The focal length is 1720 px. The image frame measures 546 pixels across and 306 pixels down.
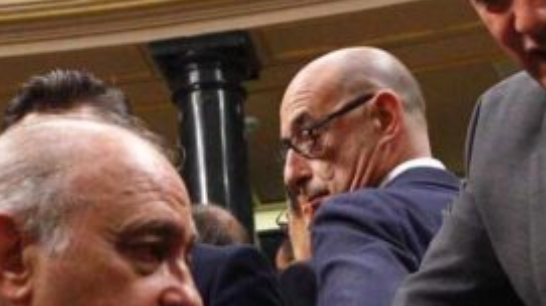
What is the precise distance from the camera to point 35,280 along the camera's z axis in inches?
69.2

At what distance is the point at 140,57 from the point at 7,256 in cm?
611

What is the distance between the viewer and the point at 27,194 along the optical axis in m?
1.77

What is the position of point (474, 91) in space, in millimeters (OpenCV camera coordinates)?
(1008, -307, 8547)

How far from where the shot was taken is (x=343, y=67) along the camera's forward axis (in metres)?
2.76

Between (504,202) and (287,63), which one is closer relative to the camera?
(504,202)

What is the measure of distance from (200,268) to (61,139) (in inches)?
24.9

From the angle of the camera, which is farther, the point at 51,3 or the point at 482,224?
the point at 51,3

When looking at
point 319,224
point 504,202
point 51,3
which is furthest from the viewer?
point 51,3

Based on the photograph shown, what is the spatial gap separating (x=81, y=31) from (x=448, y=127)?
2.25 metres

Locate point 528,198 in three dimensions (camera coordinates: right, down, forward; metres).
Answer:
(0.25, 0.04, 1.66)

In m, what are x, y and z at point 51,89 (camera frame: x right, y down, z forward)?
(-0.35, -0.10, 2.76)

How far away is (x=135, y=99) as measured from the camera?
8.30m

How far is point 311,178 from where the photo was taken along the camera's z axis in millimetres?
2806

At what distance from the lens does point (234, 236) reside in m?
3.17

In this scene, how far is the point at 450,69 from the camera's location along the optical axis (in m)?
8.24

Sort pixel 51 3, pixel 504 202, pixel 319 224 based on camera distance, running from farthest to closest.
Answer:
1. pixel 51 3
2. pixel 319 224
3. pixel 504 202

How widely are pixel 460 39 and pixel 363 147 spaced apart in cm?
520

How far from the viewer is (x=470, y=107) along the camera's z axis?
8707mm

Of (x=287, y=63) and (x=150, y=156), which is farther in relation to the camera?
(x=287, y=63)

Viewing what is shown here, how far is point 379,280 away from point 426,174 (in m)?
0.43

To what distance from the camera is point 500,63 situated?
826 centimetres

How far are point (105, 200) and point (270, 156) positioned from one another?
7572mm
